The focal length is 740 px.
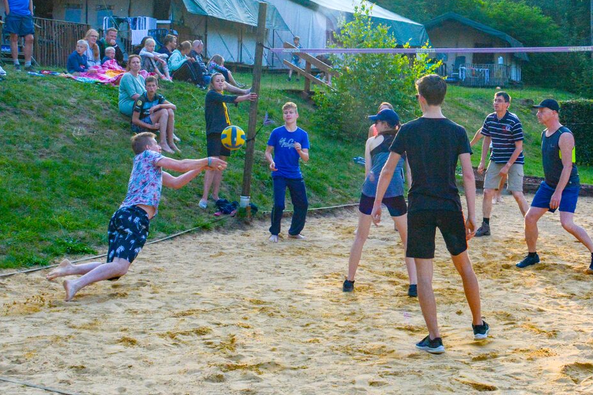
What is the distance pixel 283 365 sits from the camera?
4748 millimetres

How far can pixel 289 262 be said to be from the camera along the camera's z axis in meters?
8.18

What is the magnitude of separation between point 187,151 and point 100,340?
23.0ft

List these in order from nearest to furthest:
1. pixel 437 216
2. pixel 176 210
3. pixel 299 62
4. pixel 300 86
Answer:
pixel 437 216, pixel 176 210, pixel 300 86, pixel 299 62

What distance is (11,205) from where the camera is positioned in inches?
341

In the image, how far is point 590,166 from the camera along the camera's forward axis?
1903 cm

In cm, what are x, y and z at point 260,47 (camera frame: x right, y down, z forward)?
(-53, -221, 1090)

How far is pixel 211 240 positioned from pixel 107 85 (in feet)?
17.4

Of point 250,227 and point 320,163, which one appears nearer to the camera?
point 250,227

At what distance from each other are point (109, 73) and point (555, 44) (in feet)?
107

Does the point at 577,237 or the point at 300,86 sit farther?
the point at 300,86

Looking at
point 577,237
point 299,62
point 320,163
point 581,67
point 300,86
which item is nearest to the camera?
point 577,237

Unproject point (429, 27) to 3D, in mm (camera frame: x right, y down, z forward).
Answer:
(7235, -9287, 39655)

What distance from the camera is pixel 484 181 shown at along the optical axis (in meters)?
9.44

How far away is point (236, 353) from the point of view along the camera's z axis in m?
4.98

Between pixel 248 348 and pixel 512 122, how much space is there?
5.58 meters

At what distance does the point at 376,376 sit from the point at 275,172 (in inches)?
195

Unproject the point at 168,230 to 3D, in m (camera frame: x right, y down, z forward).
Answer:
(-1.59, 0.40, 9.46)

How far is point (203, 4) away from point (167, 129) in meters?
12.0

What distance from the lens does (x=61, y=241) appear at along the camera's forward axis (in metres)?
8.16

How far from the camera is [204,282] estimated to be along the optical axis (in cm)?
713

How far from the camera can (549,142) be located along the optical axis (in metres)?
7.30

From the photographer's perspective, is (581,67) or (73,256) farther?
(581,67)
